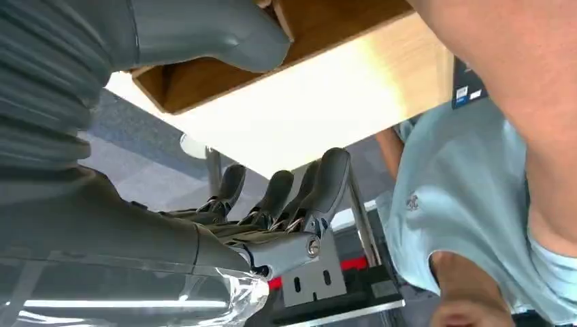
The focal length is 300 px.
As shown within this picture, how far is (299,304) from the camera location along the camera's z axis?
35.92 inches

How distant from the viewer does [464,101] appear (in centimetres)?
49.5

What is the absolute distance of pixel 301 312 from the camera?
0.898m

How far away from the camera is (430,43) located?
375 millimetres

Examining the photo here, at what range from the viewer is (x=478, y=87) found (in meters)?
0.467

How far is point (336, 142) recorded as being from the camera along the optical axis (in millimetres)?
561

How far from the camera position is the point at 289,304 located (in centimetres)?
92.1
